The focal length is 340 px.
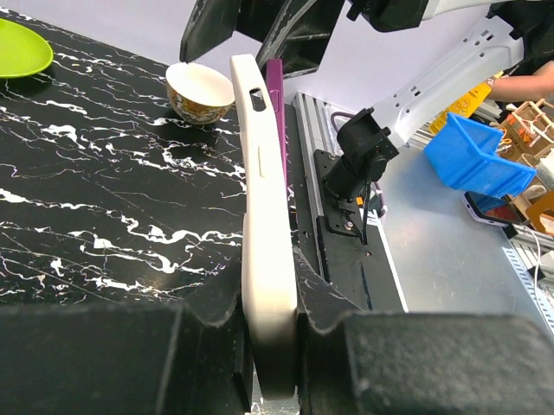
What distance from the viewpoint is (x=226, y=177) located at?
525 mm

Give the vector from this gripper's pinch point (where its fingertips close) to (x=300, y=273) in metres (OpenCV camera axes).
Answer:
(0.009, 0.001, -0.041)

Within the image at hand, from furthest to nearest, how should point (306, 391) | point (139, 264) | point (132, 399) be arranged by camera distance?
point (139, 264), point (306, 391), point (132, 399)

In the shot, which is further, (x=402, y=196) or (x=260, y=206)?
(x=402, y=196)

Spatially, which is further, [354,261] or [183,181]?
[354,261]

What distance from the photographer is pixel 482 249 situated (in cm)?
69.9

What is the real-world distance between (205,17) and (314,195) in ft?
1.372

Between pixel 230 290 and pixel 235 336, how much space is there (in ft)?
0.054

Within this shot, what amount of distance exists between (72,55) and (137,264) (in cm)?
41.2

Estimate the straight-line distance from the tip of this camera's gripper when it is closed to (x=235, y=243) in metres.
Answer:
0.310

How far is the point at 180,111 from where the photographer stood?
538mm

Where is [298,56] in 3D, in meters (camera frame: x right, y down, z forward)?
(0.013, -0.102, 0.223)

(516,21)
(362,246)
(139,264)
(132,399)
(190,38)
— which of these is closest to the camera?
(132,399)

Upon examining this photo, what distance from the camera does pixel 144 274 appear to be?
37.5 cm

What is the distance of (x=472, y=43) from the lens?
42.8 centimetres

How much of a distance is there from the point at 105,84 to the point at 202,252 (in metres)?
0.344

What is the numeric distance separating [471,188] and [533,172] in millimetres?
155

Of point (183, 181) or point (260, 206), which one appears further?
point (183, 181)

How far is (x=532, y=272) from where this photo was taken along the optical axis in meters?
0.718

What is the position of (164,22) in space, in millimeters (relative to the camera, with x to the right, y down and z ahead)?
(-226, -374, 662)

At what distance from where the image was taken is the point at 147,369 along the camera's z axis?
0.110ft

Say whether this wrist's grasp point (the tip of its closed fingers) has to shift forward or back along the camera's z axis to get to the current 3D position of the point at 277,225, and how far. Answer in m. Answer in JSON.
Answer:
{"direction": "back", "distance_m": 0.057}

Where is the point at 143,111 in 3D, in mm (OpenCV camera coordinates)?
(-217, -159, 541)

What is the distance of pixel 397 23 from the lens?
31.0 centimetres

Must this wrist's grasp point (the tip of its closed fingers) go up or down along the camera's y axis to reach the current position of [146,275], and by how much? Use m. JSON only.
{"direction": "down", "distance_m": 0.053}

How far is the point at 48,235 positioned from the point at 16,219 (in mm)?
36

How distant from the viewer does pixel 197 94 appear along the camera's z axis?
1.886 feet
